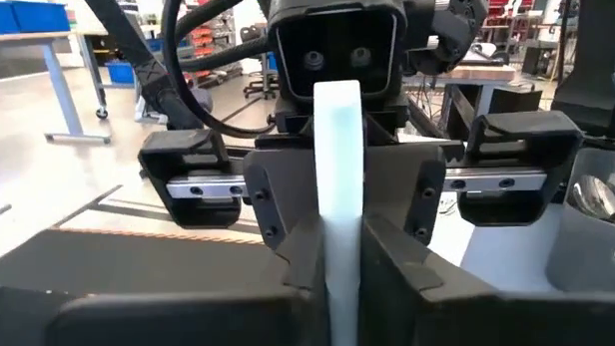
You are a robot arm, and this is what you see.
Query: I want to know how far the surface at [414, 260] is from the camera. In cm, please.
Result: From the lens, the surface at [414, 260] is about 7.1 centimetres away.
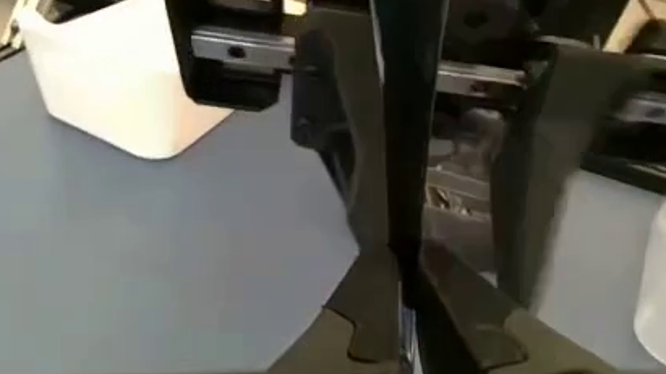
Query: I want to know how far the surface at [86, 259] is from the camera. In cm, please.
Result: From the lens, the surface at [86, 259] is about 32.6 centimetres away.
